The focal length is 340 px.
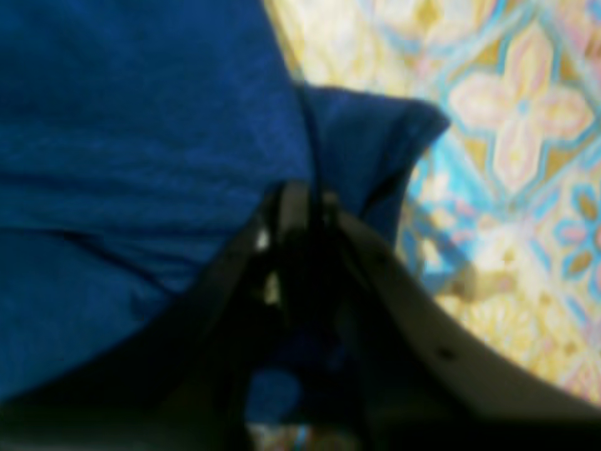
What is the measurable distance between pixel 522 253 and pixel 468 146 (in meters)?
0.068

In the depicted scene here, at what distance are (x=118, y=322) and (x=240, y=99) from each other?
4.30 inches

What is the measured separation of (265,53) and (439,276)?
0.140m

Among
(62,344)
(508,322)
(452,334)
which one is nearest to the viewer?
(452,334)

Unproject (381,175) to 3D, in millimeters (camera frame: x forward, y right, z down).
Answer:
(156, 37, -23)

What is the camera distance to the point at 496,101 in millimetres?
186

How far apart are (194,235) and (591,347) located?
0.758 ft

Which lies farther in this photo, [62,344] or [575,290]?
[575,290]

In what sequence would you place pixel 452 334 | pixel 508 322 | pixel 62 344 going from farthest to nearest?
1. pixel 508 322
2. pixel 62 344
3. pixel 452 334

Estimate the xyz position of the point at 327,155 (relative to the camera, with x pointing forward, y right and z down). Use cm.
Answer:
(15.5, 1.2, -3.2)

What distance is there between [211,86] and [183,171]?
0.039 m

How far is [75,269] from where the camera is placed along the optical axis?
0.148 m

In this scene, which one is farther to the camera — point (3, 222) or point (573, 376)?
point (573, 376)

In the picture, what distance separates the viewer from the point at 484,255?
18.7cm

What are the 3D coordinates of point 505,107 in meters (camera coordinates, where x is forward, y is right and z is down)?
(0.187, 0.113, -0.065)

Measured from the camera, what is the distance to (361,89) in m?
0.176

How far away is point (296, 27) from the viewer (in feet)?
0.563

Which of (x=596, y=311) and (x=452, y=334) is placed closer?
(x=452, y=334)

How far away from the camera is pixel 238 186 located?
0.151 metres

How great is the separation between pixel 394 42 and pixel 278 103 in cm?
7.7

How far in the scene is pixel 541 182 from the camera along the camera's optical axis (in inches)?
7.51

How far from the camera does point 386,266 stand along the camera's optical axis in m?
0.080

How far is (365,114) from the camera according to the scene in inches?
6.18
